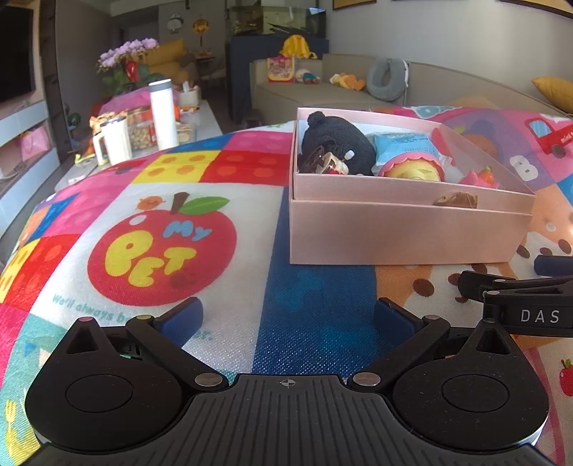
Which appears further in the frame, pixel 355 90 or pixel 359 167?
pixel 355 90

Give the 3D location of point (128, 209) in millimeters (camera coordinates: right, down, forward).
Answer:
(-166, -29, 243)

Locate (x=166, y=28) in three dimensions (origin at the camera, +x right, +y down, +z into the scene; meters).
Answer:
(-2.473, -4.261, 3.795)

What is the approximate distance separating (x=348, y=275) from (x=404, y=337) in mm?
80

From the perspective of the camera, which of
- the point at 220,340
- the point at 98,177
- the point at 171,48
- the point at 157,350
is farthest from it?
the point at 171,48

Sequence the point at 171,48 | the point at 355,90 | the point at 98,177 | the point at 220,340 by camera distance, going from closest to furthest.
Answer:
1. the point at 220,340
2. the point at 98,177
3. the point at 355,90
4. the point at 171,48

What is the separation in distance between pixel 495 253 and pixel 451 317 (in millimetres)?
81

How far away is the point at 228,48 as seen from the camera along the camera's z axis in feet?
6.56

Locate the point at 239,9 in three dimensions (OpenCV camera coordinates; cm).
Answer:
(-45.8, -219.8, 185.0)

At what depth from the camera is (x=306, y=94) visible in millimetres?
1384

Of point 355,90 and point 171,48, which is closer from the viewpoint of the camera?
point 355,90

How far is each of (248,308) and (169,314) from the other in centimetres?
5.9

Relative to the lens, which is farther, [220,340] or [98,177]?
[98,177]

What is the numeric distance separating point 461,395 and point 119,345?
0.11m

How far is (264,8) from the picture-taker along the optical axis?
1913mm

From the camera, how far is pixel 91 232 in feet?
0.70

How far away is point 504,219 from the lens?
0.15m

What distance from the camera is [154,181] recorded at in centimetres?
29.0

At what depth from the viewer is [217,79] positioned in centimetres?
336.9

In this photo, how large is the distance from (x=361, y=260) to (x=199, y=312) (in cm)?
11.2

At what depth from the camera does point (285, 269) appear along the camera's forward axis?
18.4 cm

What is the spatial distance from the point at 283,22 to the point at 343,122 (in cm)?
274.6

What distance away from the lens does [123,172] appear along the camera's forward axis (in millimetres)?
317
